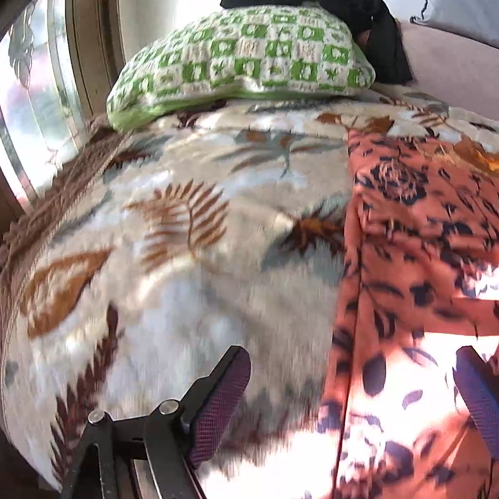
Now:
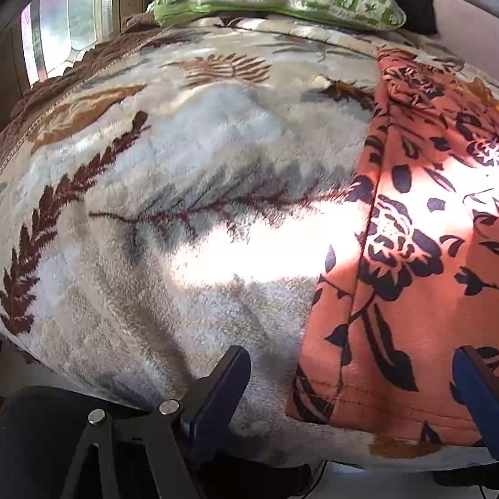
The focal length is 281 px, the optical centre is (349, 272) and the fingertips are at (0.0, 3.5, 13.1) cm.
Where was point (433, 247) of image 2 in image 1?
[405, 453]
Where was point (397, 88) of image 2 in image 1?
[369, 217]
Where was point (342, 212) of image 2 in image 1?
[314, 443]
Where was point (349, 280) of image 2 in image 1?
out of view
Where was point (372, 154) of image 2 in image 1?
[339, 362]
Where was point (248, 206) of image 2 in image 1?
[233, 450]
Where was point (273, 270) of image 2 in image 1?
out of view
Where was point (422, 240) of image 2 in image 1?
[394, 449]
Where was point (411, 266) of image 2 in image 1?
[382, 480]
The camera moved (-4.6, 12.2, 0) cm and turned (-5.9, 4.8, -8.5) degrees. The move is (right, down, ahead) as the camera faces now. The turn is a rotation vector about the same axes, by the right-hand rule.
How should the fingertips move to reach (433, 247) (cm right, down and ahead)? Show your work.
Same point in image 1: (405, 453)
Lens distortion: too large to triangulate
Depth ≈ 16.8 cm
Right of the camera ≈ 5.2 cm
Down from the camera ≈ -1.5 cm
From the fingertips = (right, down, depth) - fingertips = (5.2, -1.5, 16.8) - (0.0, 3.5, 13.1) = (5.2, -5.0, 3.7) cm
Between the fingers? no
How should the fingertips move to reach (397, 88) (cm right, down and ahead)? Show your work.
Same point in image 1: (369, 217)
Lens distortion: too large to triangulate
Depth ≈ 25.3 cm
Right of the camera ≈ 5.2 cm
Down from the camera ≈ -19.8 cm
From the fingertips = (right, down, depth) - fingertips = (5.2, -19.8, 25.3) - (0.0, 3.5, 13.1) = (5.2, -23.3, 12.2) cm
Between the fingers? no
